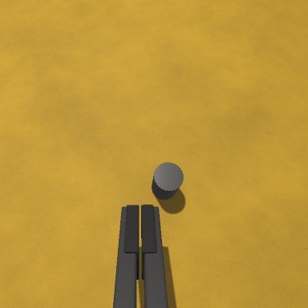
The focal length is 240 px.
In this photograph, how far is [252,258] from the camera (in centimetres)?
16.4

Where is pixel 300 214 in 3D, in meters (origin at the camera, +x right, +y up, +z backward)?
(0.105, -0.043, -0.177)

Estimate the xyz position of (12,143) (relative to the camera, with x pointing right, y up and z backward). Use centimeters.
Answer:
(-11.4, 0.9, -18.3)

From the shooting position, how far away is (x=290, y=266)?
16.4cm

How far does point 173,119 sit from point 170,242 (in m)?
0.097

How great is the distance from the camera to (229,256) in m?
0.163

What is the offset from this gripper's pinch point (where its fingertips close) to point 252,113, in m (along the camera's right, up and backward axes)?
(0.090, 0.068, -0.082)

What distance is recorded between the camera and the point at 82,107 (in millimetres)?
199

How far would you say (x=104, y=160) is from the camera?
0.182 m

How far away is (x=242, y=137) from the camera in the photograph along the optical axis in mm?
197

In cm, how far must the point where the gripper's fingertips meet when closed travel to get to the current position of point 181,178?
4.0

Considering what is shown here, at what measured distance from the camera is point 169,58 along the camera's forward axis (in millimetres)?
223

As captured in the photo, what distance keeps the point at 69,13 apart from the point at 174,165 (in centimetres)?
20.3

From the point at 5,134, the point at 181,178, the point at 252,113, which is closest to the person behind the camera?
the point at 181,178

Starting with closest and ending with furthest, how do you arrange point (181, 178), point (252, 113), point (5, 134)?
point (181, 178) < point (5, 134) < point (252, 113)

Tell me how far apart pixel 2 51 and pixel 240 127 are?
22.9 centimetres

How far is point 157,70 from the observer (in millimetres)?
217

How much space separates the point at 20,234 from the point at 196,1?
0.903 ft

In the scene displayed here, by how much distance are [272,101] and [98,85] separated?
0.153 metres

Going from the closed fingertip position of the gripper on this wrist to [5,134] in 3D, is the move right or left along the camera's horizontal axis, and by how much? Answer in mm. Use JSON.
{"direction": "left", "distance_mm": 115}

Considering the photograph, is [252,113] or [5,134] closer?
[5,134]

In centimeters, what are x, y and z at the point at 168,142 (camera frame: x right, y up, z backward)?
(1.2, 0.9, -19.1)

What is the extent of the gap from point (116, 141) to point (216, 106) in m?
0.091

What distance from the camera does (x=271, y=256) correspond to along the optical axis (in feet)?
0.540
